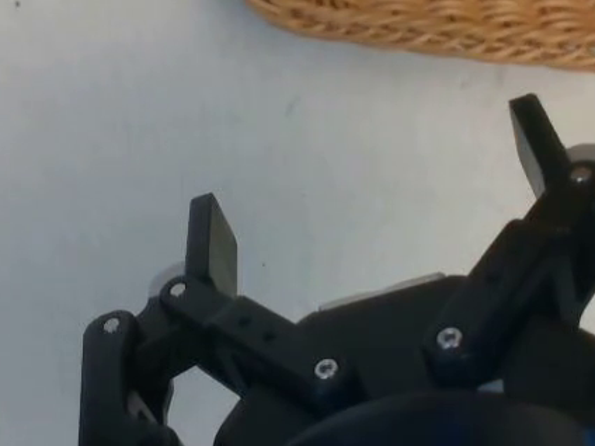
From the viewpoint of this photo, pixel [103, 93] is 427mm away.
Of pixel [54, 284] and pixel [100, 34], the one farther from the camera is pixel [54, 284].
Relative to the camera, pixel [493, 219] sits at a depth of 456mm.
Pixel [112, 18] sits 405mm from the camera.
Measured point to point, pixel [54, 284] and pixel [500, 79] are 274mm apart.
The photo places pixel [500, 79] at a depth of 412mm.
